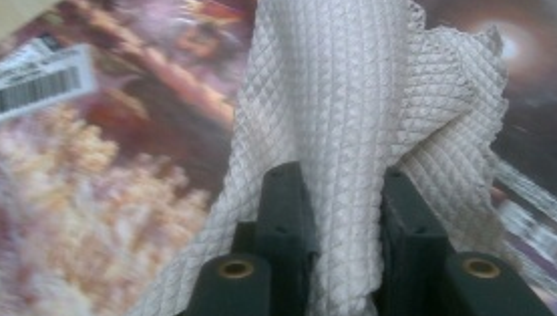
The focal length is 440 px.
| estimated depth of the waffle-textured cloth at pixel (348,97) | 8.4 centimetres |
| distance from camera to the magazine at pixel (115,170) | 12.3 centimetres |
| true distance the waffle-textured cloth at pixel (348,97) to the spot at pixel (527,194) | 6.1 centimetres |
| the spot at pixel (513,21) camera range | 13.1 centimetres |
| lens-to-spot at pixel (27,224) distance | 11.9 centimetres |
